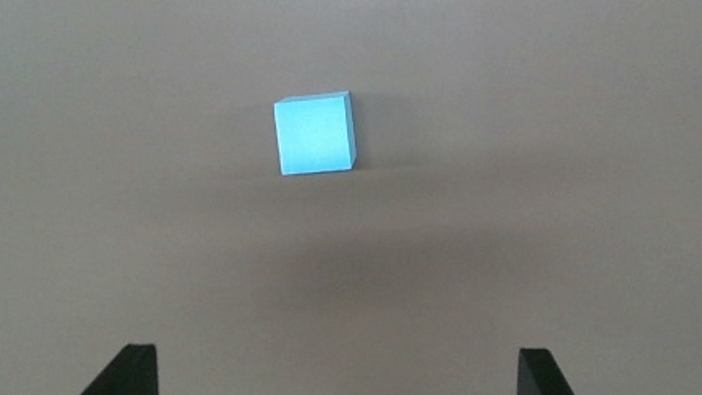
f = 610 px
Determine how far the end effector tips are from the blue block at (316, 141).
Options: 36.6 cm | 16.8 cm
36.6 cm
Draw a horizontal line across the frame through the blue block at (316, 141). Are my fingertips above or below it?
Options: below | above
below
